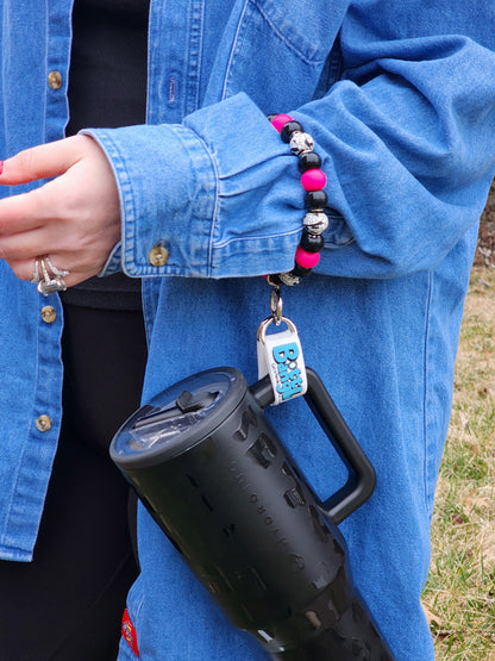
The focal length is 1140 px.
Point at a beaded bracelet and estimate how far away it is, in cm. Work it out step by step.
Location: (311, 199)
Edges: (298, 122), (307, 273)
Span in the image = √((307 − 298)² + (273 − 122)²) = 151 px
Actual span ≈ 9.4 cm
Depth = focal length × actual span / span in the image = 1140 × 9.4 / 151 = 71.0 cm
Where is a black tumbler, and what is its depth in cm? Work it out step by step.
Location: (254, 513)
Edges: (168, 390), (356, 659)
Span in the image = √((356 − 168)² + (659 − 390)²) = 328 px
Actual span ≈ 20.4 cm
Depth = focal length × actual span / span in the image = 1140 × 20.4 / 328 = 70.9 cm
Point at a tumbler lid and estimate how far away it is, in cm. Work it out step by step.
Location: (177, 418)
Edges: (113, 460), (243, 376)
Span in the image = √((243 − 113)² + (460 − 376)²) = 155 px
Actual span ≈ 9.5 cm
Depth = focal length × actual span / span in the image = 1140 × 9.5 / 155 = 69.9 cm
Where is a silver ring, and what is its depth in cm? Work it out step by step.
Location: (49, 276)
Edges: (38, 257), (56, 291)
Span in the image = √((56 − 38)² + (291 − 257)²) = 38 px
Actual span ≈ 2.2 cm
Depth = focal length × actual span / span in the image = 1140 × 2.2 / 38 = 66.0 cm
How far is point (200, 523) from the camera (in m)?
0.69
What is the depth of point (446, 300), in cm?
82.1
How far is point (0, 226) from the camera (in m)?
0.65
